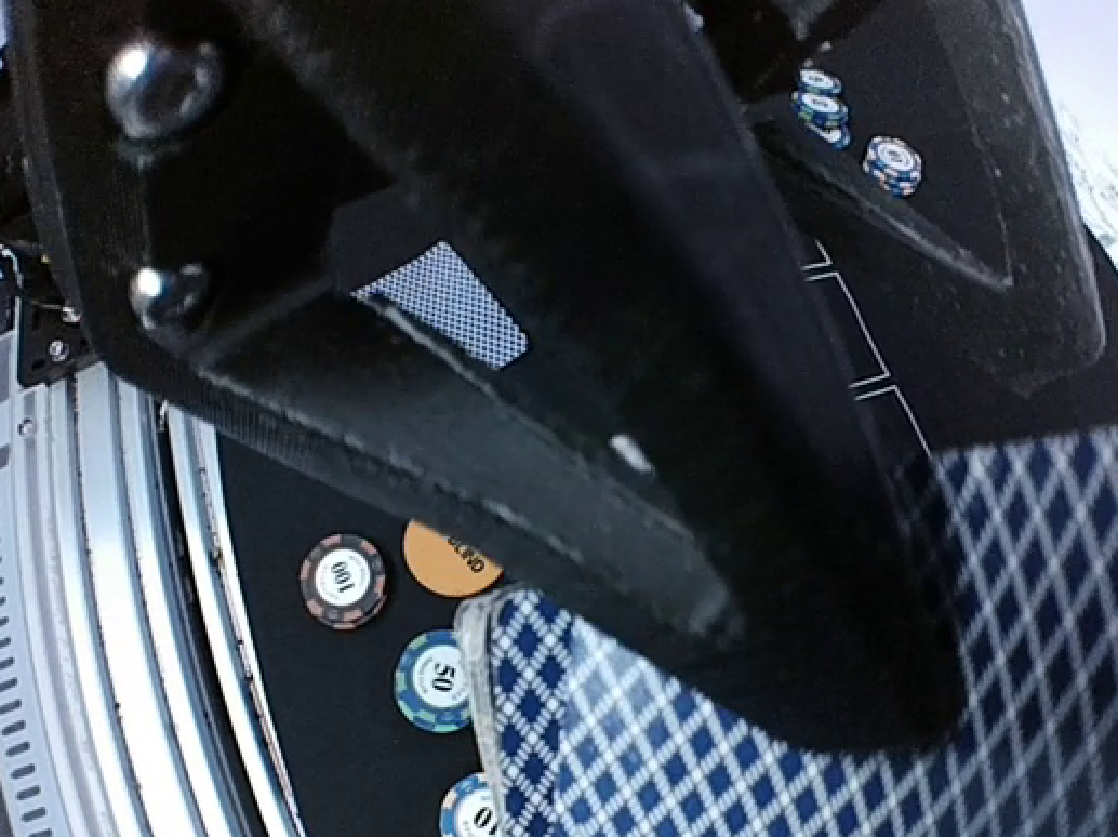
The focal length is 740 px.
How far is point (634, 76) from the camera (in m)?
0.026
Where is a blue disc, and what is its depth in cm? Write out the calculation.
Pixel: (431, 680)
Edge pixels: (424, 634), (436, 731)
Span in pixels = sqrt((436 - 424)**2 + (731 - 634)**2) = 98 px
Real span ~ 4.1 cm
Distance from the camera = focal length * real span / span in pixels = 740 * 4.1 / 98 = 31.0 cm
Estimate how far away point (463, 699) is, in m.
0.288
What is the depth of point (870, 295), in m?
0.408
